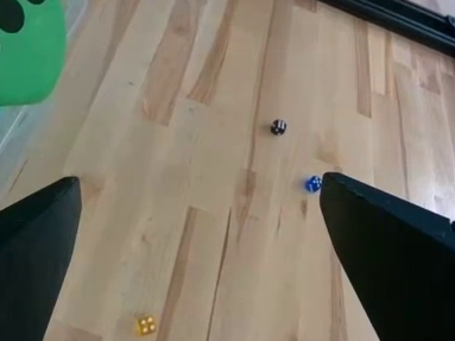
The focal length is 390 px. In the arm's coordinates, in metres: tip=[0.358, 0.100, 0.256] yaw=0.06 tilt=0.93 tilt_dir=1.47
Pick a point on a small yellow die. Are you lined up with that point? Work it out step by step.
Small yellow die: at (145, 323)
Spot straight below the gripper: (120, 313)
Gap right in the image ~ 0.022 m
Gap up in the image ~ -0.007 m
Image right, in the arm's axes = (cos(yaw), sin(yaw)) = (cos(0.06), sin(0.06)) = (0.998, 0.060)
Image up, in the arm's axes = (-sin(yaw), cos(yaw)) = (-0.060, 0.998)
Move = gap right * image right + gap up * image up = 0.022 * (0.998, 0.060) + (-0.007) * (-0.060, 0.998) = (0.022, -0.006) m
New position = tip + move = (0.358, 0.100) + (0.022, -0.006) = (0.380, 0.094) m
Distance to move = sqrt(0.022**2 + (-0.006)**2) = 0.023 m
Lined up (within 0.02 m)? 0.023 >= 0.02, so no
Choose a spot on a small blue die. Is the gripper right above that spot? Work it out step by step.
Small blue die: at (309, 188)
Spot straight below the gripper: (120, 313)
Gap right in the image ~ 0.205 m
Gap up in the image ~ 0.137 m
Image right, in the arm's axes = (cos(yaw), sin(yaw)) = (cos(0.06), sin(0.06)) = (0.998, 0.060)
Image up, in the arm's axes = (-sin(yaw), cos(yaw)) = (-0.060, 0.998)
Move = gap right * image right + gap up * image up = 0.205 * (0.998, 0.060) + 0.137 * (-0.060, 0.998) = (0.196, 0.149) m
New position = tip + move = (0.358, 0.100) + (0.196, 0.149) = (0.554, 0.249) m
Distance to move = sqrt(0.196**2 + 0.149**2) = 0.246 m
Lined up (within 0.02 m)? 0.246 >= 0.02, so no
